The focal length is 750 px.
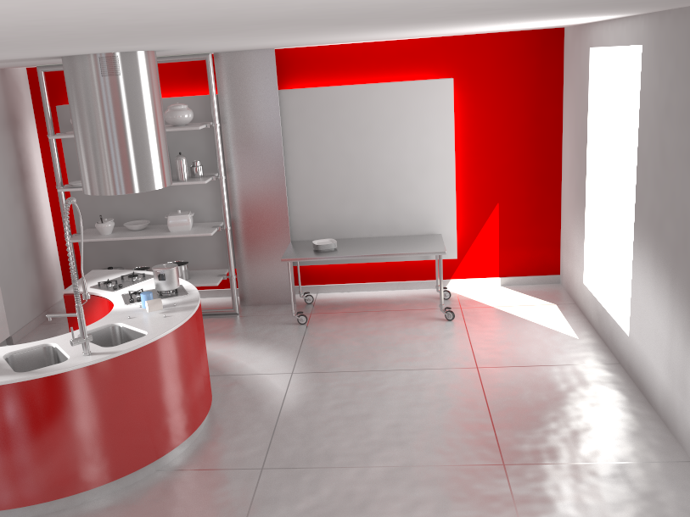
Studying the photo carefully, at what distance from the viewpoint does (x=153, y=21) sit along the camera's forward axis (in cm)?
233

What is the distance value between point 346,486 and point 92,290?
258cm

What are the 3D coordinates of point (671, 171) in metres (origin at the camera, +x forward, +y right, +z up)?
(4.70, 2.01, 0.53)

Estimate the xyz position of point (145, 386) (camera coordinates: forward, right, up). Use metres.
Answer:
(4.57, -1.23, -0.79)

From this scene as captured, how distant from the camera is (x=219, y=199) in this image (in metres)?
7.77

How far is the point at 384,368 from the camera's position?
6149 millimetres

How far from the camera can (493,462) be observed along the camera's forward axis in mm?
4637

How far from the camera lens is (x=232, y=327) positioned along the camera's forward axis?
734 centimetres

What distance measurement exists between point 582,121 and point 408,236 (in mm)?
1970

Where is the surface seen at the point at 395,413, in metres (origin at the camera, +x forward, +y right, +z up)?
(5.36, 0.36, -1.11)

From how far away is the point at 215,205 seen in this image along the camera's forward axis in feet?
25.6

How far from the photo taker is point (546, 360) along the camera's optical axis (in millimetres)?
6107

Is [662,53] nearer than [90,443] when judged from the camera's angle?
No

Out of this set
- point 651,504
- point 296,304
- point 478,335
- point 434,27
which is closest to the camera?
point 651,504

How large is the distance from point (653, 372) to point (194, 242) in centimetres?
468

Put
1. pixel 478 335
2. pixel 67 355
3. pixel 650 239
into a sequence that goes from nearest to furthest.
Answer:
pixel 67 355
pixel 650 239
pixel 478 335

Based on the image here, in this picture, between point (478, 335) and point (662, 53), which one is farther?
point (478, 335)

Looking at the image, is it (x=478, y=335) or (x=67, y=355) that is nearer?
(x=67, y=355)

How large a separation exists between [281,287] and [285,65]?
2281mm

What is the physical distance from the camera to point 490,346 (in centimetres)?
648

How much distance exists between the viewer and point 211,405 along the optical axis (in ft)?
18.6

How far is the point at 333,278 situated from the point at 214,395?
270 centimetres

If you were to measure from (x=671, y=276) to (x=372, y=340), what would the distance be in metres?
2.77
